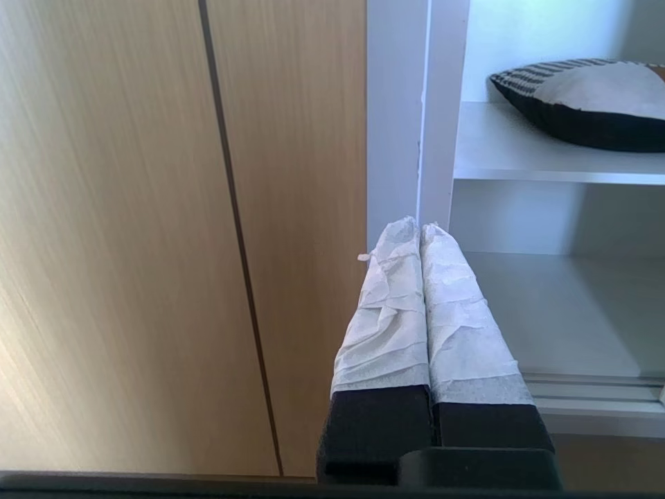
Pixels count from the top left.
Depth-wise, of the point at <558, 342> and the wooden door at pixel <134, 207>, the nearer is the wooden door at pixel <134, 207>.
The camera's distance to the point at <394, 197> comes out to 723 mm.
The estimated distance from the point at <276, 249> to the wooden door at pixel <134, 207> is 216 mm.
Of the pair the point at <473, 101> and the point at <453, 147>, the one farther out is the point at <473, 101>.
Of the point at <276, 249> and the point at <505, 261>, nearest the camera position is the point at <276, 249>.
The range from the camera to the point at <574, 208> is 1185 mm.
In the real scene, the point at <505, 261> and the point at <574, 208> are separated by 238 mm, point to point.
